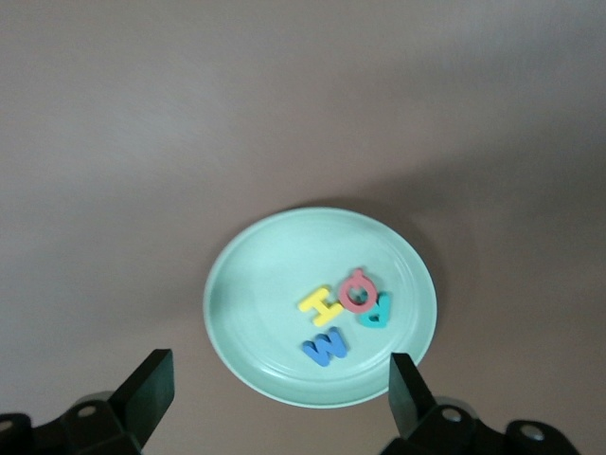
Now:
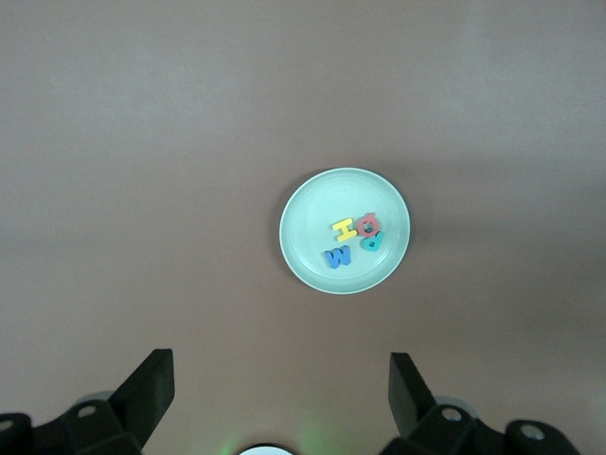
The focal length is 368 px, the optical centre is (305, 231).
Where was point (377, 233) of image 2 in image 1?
[378, 299]
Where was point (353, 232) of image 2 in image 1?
[337, 308]
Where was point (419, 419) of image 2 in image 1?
on the gripper
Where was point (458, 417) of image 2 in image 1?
on the gripper
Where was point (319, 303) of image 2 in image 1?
[321, 412]
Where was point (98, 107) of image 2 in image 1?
out of view
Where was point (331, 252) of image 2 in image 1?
[313, 342]
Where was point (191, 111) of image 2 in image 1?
[16, 189]
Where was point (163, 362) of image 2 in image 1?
on the gripper
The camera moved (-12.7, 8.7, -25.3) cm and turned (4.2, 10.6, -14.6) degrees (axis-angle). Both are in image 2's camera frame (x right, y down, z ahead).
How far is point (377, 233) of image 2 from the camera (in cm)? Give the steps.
Same point in image 1: (378, 299)
Lens distortion: small
With the camera's turn undone = (378, 299) rotated by (-4.2, -10.6, 14.6) degrees = (287, 334)
Shift in y = 334 - 233 = 101 px
Pixels from centre = 334 - 231 = 103 px
Depth = (focal length · move down - pixels from centre · move ahead) / shift = (368 · 8.7 - 103 · (-25.3)) / 101 = (3201.6 - (-2605.9)) / 101 = 5807.5 / 101 = 57.5 cm
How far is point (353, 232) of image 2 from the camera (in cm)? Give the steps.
Same point in image 1: (337, 308)
Lens distortion: small
With the camera's turn undone = (337, 308) rotated by (-4.2, -10.6, 14.6) degrees = (245, 334)
Shift in x = 245 - 353 = -108 px
Pixels from centre = 245 - 305 = -60 px
Depth = (focal length · move right - pixels from centre · move ahead) / shift = (368 · (-12.7) - (-60) · (-25.3)) / (-108) = (-4673.6 - 1518) / (-108) = -6191.6 / (-108) = 57.3 cm
